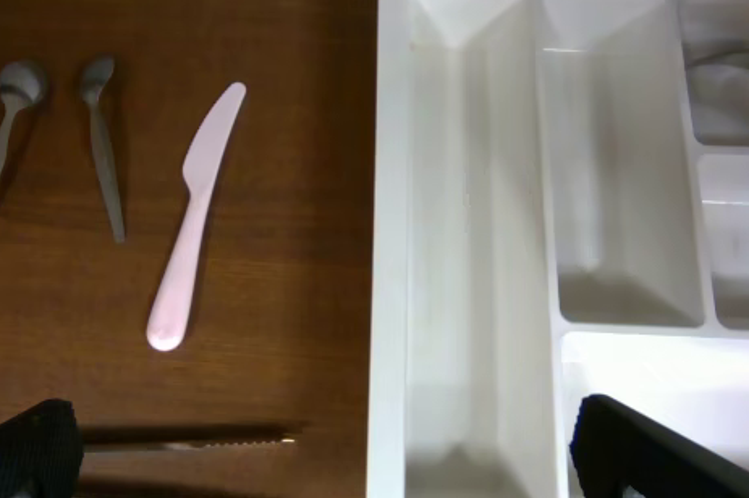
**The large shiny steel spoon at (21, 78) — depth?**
approximately 33 centimeters

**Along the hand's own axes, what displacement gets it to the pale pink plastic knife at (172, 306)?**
left 9 centimeters; down 10 centimeters; forward 18 centimeters

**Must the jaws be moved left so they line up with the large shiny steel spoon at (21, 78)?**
yes

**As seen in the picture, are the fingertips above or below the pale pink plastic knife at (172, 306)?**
below

